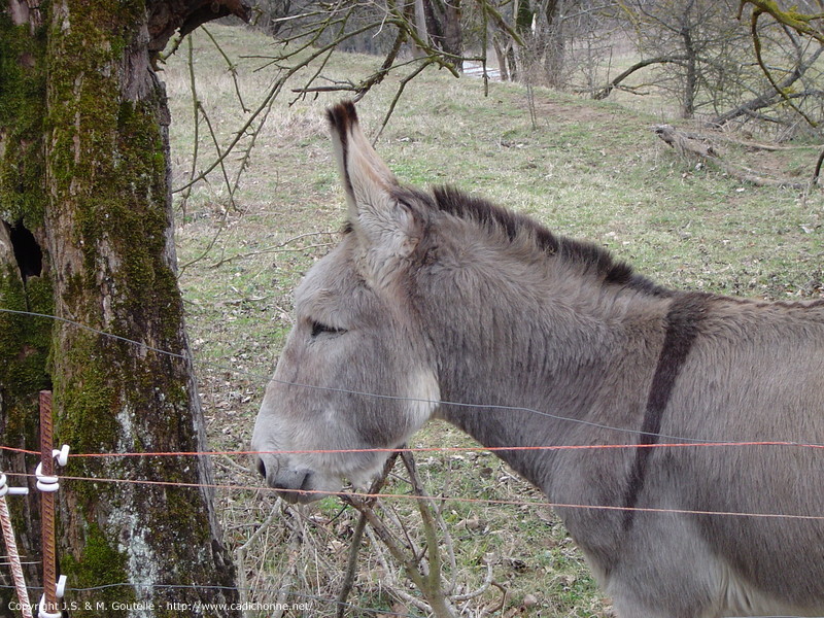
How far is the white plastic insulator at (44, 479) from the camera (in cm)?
200.6
